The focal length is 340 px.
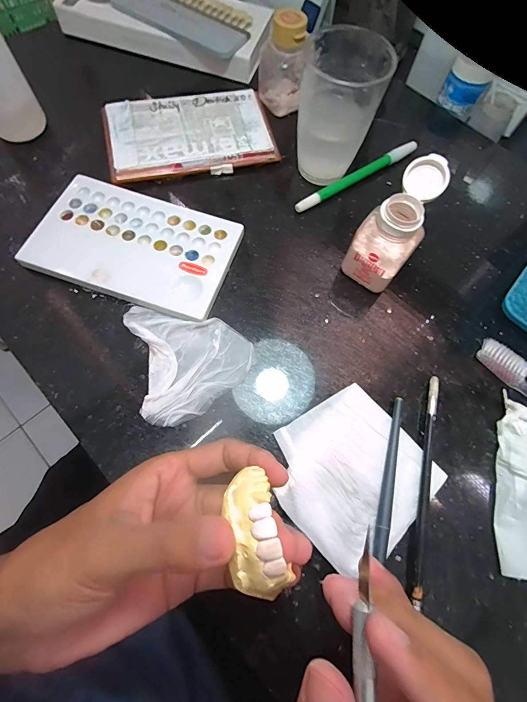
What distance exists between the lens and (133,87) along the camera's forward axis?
35.9cm

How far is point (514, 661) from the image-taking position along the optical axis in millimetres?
196

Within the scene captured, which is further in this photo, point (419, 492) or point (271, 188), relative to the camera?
point (271, 188)

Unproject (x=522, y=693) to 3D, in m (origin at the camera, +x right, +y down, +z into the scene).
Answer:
(0.146, 0.193, 0.191)

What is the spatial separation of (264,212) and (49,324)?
0.20 metres

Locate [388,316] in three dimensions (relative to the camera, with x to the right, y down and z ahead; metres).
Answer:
(0.100, -0.028, 0.272)

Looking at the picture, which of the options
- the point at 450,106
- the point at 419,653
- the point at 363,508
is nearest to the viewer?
the point at 419,653

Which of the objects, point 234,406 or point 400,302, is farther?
point 400,302

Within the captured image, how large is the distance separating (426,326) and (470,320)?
38 mm

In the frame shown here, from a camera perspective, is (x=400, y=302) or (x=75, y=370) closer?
(x=75, y=370)

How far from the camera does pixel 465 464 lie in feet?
0.77

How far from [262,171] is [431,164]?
0.492 ft

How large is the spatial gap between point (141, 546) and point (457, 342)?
0.26 meters

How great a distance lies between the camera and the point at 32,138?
1.042ft

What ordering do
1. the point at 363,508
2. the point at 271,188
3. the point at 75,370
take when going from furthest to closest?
the point at 271,188 → the point at 75,370 → the point at 363,508

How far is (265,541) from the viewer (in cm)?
13.3

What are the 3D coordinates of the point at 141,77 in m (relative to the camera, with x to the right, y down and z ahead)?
(-0.130, -0.291, 0.361)

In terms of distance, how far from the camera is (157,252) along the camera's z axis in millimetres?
270

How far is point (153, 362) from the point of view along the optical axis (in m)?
0.25

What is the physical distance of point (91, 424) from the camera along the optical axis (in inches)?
9.11

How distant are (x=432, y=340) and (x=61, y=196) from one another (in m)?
0.33

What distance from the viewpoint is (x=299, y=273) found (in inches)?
11.12

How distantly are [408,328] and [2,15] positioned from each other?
2.049 feet
